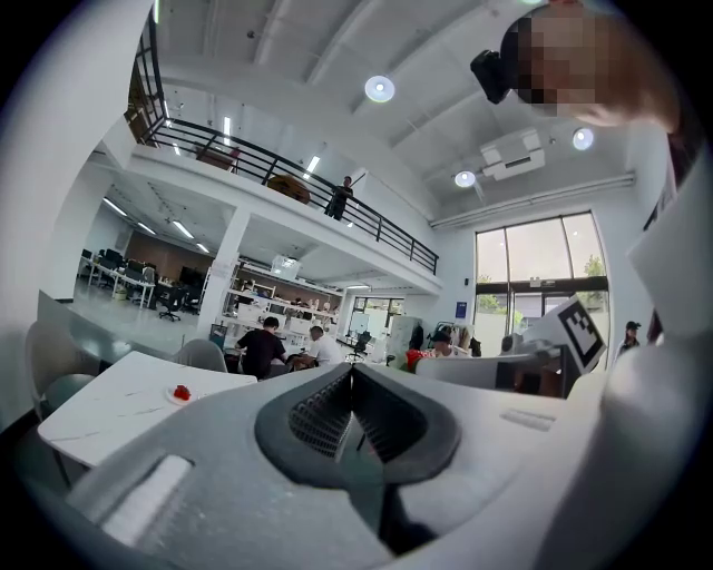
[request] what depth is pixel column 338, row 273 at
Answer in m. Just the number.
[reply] 5.78
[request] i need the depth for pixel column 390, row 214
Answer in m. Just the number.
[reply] 4.41
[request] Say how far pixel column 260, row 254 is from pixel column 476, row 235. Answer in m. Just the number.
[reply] 7.33
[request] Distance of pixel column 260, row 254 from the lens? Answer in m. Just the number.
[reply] 5.45
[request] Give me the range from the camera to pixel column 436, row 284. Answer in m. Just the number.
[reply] 4.78
